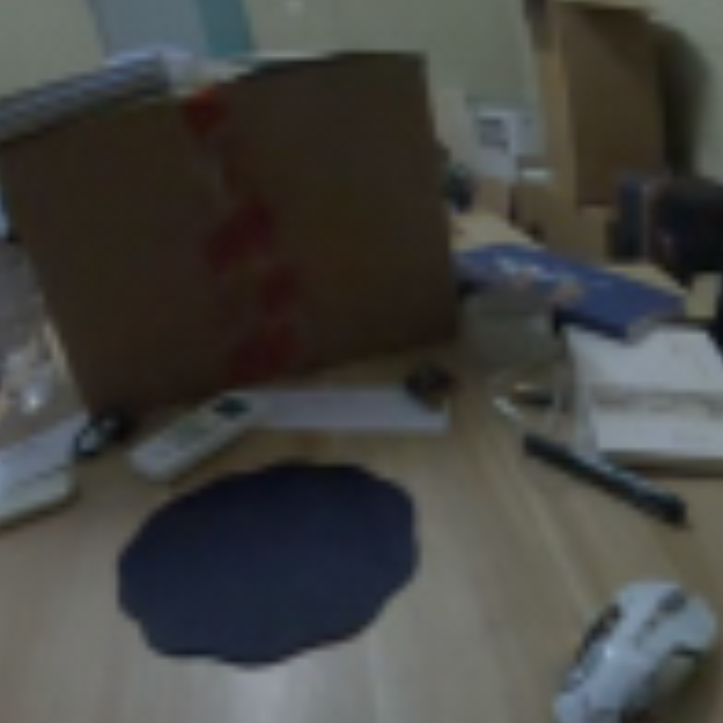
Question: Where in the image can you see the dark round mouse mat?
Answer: (269, 564)

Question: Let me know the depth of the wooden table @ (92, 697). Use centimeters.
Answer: Around 32.5 cm

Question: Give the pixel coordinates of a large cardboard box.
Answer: (247, 239)

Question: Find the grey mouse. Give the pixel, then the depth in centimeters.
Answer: (645, 660), 27.6 cm

